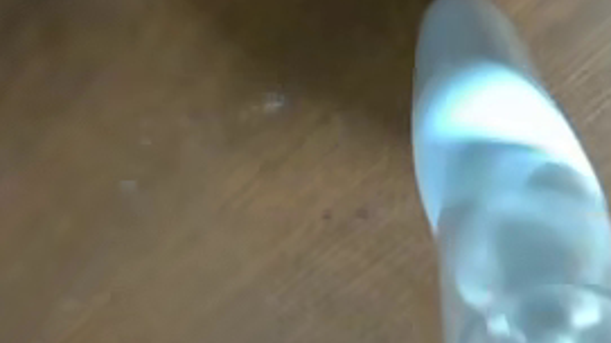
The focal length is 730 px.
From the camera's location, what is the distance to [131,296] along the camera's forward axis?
266 millimetres

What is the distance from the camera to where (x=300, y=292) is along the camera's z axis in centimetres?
25.5

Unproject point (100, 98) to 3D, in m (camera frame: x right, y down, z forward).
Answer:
(-0.063, -0.023, 0.240)

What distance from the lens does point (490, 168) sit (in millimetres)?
120

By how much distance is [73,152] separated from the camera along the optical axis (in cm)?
24.8

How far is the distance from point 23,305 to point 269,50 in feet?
0.430

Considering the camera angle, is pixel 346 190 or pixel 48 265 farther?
pixel 48 265

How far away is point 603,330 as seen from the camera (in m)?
0.093

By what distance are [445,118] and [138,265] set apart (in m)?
0.158

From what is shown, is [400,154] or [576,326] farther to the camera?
[400,154]

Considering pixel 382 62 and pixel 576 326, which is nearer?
pixel 576 326

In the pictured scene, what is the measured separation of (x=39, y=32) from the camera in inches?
9.25

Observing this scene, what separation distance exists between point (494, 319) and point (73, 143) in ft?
0.597

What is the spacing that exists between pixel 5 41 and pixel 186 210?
0.075 m

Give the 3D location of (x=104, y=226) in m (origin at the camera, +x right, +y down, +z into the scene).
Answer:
(-0.066, 0.019, 0.257)

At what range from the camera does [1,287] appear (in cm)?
27.2

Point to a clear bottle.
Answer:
[528, 276]

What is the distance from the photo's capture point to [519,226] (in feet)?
0.351
